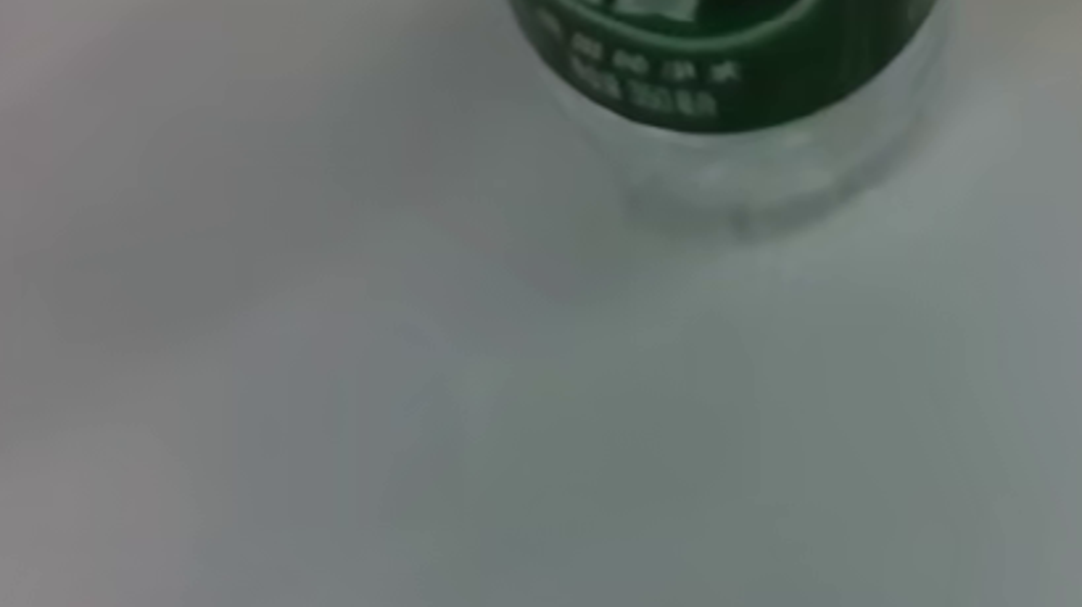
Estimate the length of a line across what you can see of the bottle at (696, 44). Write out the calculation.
Actual size: about 5.6 cm
Edges: (529, 44), (943, 44)
Apparent size = 943 - 529 = 414 px
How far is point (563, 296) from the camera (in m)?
0.230
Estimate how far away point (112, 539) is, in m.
0.224
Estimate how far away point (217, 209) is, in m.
0.239
